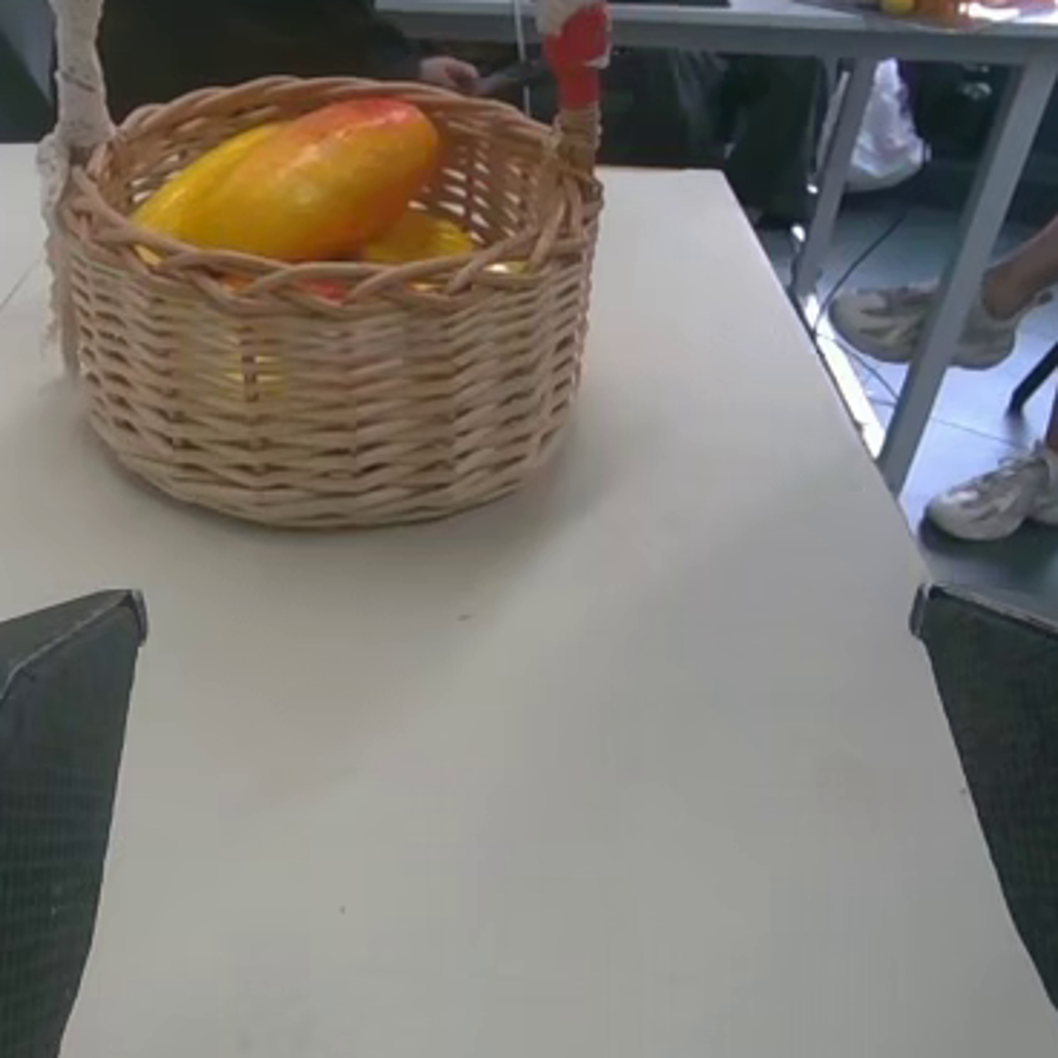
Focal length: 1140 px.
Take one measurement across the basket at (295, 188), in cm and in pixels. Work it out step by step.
True size ≈ 19.4 cm
Endpoints: (47, 188), (599, 188)
Apparent size = 599 - 47 = 552 px
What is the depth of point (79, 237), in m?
0.379
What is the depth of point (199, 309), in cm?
35.6
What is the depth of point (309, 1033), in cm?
26.3
